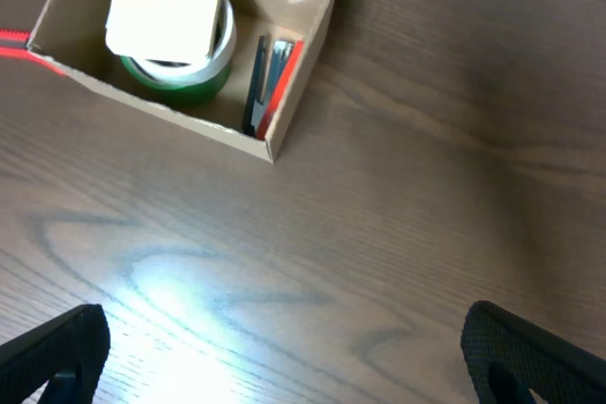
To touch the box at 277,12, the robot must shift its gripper seven millimetres left, eighty-two millimetres up and three hundred fifteen millimetres forward.
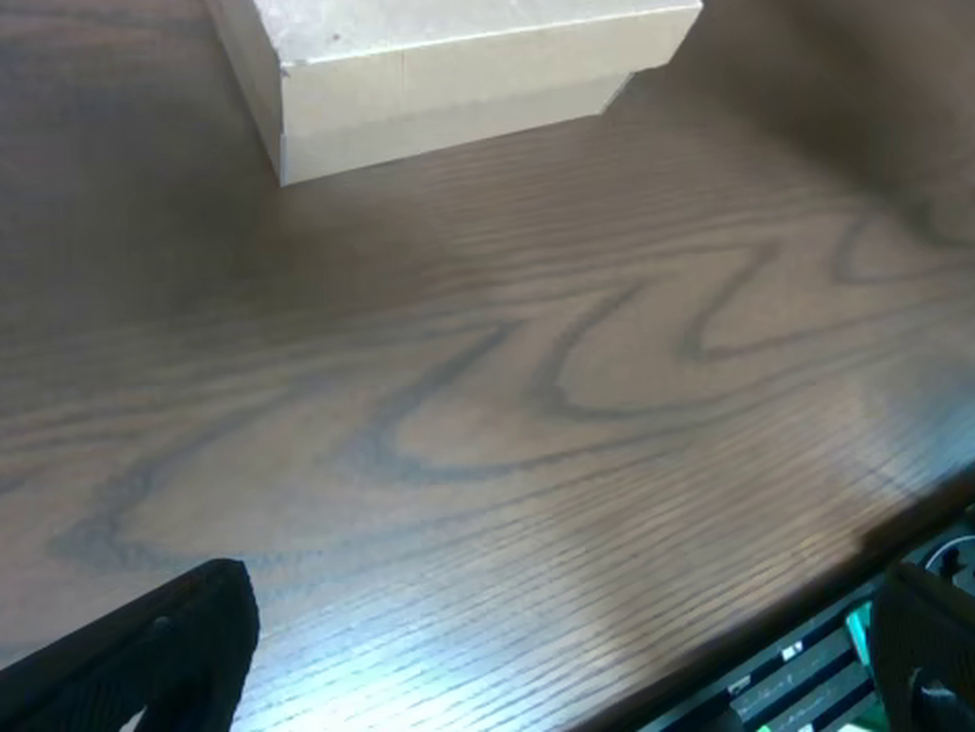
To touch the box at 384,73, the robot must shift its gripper sixty-six millimetres left, fifty-nine millimetres up and two hundred six millimetres forward.
